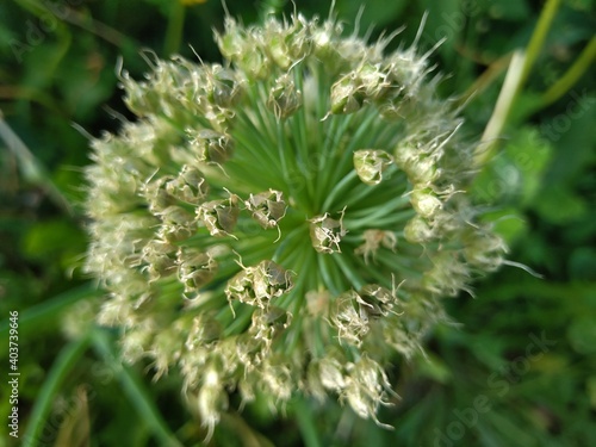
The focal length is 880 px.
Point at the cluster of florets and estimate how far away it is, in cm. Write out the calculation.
Position in the image: (284, 216)
Edges: (105, 323), (455, 112)
Apparent size = √((455 - 105)² + (323 - 112)²) = 409 px
True size ≈ 6.0 cm
Depth = focal length · true size / apparent size = 880 · 6.0 / 409 = 12.9 cm
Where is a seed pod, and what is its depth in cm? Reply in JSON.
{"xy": [260, 284], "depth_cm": 11.5}
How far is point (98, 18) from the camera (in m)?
0.17
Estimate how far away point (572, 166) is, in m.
0.17
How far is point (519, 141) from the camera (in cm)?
16.3
